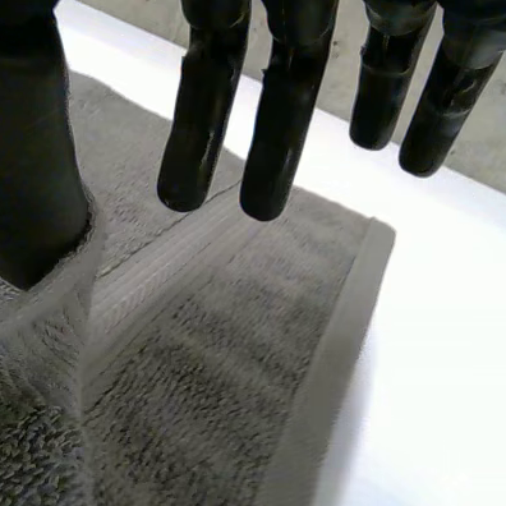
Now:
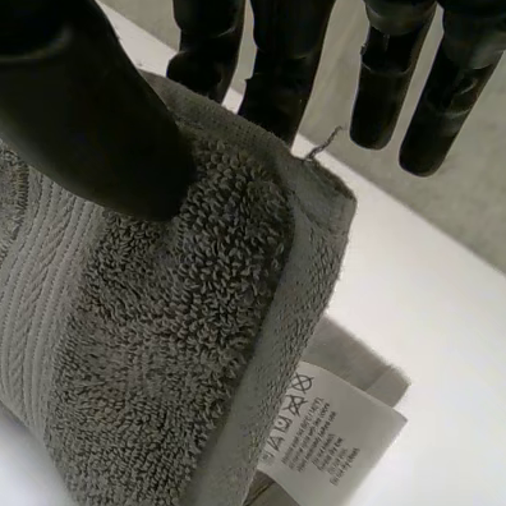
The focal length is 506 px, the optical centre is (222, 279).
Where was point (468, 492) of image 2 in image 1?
[450, 358]
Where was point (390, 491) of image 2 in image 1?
[374, 375]
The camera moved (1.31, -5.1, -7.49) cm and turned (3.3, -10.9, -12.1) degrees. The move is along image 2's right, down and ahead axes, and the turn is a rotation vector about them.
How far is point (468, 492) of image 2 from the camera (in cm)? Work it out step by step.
Same point in image 1: (450, 358)
Lens distortion: small
With the camera's turn undone = (450, 358) rotated by (-3.3, 10.9, 12.1) degrees = (553, 462)
Parallax in x = 553 − 468 = 85 px
Pixels from centre = 553 − 222 = 331 px
Depth = (focal length × move right − pixels from centre × move ahead) ÷ parallax = (506 × 1.31 − 331 × (-7.49)) ÷ 85 = (662.86 − (-2479.19)) ÷ 85 = 3142.05 ÷ 85 = 37.0 cm
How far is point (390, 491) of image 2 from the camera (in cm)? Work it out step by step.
Same point in image 1: (374, 375)
Lens distortion: small
With the camera's turn undone = (374, 375) rotated by (-3.3, 10.9, 12.1) degrees = (459, 458)
Parallax in x = 459 − 390 = 69 px
Pixels from centre = 459 − 222 = 237 px
Depth = (focal length × move right − pixels from centre × move ahead) ÷ parallax = (506 × 1.31 − 237 × (-7.49)) ÷ 69 = (662.86 − (-1775.13)) ÷ 69 = 2437.99 ÷ 69 = 35.3 cm
